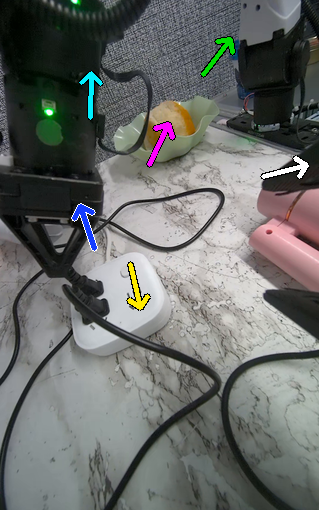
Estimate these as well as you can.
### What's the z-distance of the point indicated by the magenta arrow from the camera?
37.5 cm

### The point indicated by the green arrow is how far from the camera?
52.1 cm

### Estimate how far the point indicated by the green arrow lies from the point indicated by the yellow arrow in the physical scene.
75.2 cm

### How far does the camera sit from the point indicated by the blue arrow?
13.1 cm

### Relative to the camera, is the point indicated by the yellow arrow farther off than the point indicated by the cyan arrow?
yes

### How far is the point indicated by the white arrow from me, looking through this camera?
6.4 cm

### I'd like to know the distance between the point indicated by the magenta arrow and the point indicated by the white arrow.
38.6 cm

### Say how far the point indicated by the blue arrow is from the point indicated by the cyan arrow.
8.4 cm

